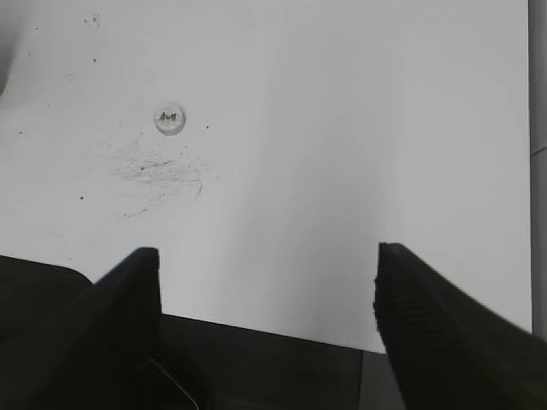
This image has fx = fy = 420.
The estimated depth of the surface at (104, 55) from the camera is 17.6 in.
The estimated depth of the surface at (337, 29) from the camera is 19.0 in.
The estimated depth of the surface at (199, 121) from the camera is 17.2 in.
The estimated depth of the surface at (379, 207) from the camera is 16.8 in.
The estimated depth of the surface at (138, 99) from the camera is 17.2 in.
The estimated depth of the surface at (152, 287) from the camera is 4.3 in.
